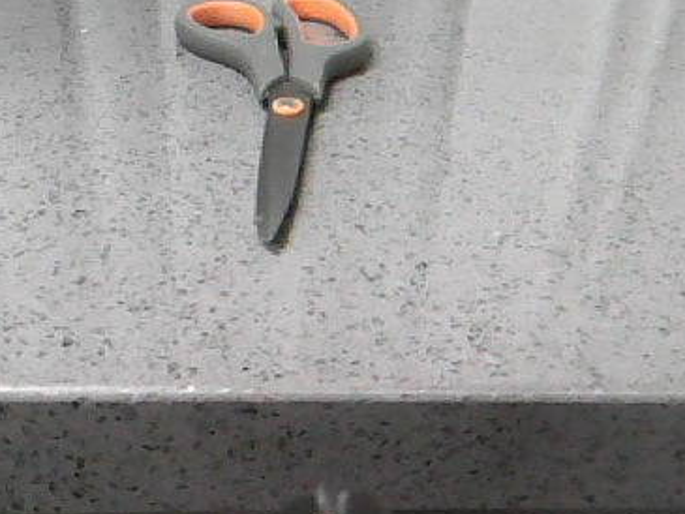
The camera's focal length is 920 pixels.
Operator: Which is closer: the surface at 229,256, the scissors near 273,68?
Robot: Looks like the surface at 229,256.
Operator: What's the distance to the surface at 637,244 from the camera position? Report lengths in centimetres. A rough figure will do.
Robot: Its depth is about 27 centimetres.
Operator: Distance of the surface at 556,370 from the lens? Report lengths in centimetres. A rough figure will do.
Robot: Looks like 22 centimetres.
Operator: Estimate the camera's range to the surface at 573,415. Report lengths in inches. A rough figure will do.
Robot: Estimated at 9 inches.
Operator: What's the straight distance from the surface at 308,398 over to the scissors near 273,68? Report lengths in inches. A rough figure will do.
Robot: I get 7 inches.
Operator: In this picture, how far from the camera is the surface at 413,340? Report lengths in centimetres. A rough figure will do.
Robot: Approximately 23 centimetres.
